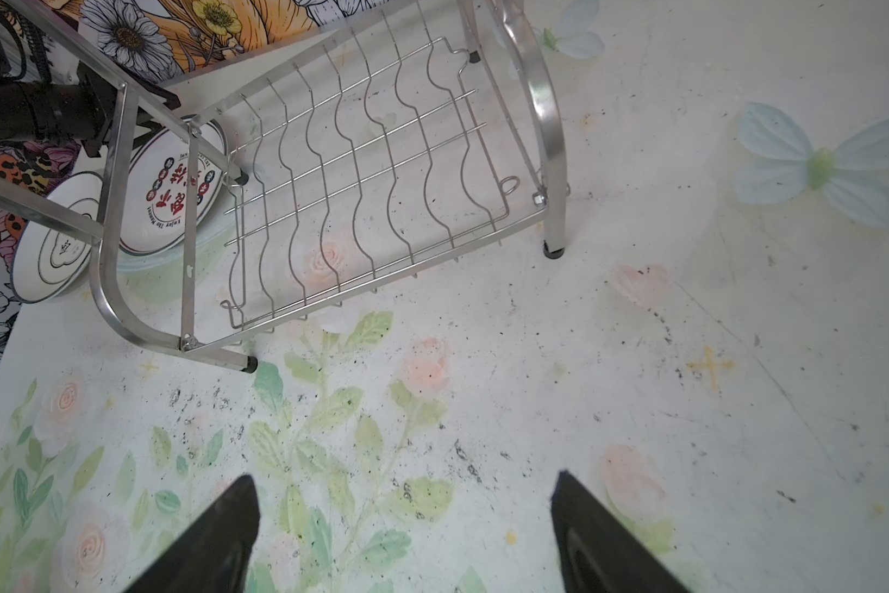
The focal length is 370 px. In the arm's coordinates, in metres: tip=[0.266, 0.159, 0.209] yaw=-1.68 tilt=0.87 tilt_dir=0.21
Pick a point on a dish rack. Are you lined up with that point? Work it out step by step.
Dish rack: pixel (379, 150)
Going straight down, the gripper lands at: (500, 447)
Gap right in the picture ~ -0.104 m
Gap up in the picture ~ 0.272 m
Picture right, in the arm's axes = (cos(yaw), sin(yaw)) = (cos(-1.68), sin(-1.68)) = (-0.109, -0.994)
Picture up, in the arm's axes = (-sin(yaw), cos(yaw)) = (0.994, -0.109)
Move = gap right * picture right + gap up * picture up = -0.104 * (-0.109, -0.994) + 0.272 * (0.994, -0.109) = (0.282, 0.074) m
New position = tip + move = (0.266, 0.159) + (0.282, 0.074) = (0.548, 0.233) m
Distance to move = sqrt(0.282**2 + 0.074**2) = 0.292 m
Lined up (within 0.02 m)? 0.292 >= 0.02, so no
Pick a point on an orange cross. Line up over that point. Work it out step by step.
Orange cross: pixel (709, 363)
Going straight down, the gripper lands at: (500, 447)
Gap right in the picture ~ 0.140 m
Gap up in the picture ~ 0.052 m
Picture right, in the arm's axes = (cos(yaw), sin(yaw)) = (cos(-1.68), sin(-1.68)) = (-0.109, -0.994)
Picture up, in the arm's axes = (-sin(yaw), cos(yaw)) = (0.994, -0.109)
Move = gap right * picture right + gap up * picture up = 0.140 * (-0.109, -0.994) + 0.052 * (0.994, -0.109) = (0.036, -0.145) m
New position = tip + move = (0.266, 0.159) + (0.036, -0.145) = (0.302, 0.014) m
Distance to move = sqrt(0.036**2 + (-0.145)**2) = 0.149 m
Lined up to begin with (within 0.02 m)? 0.149 >= 0.02, so no
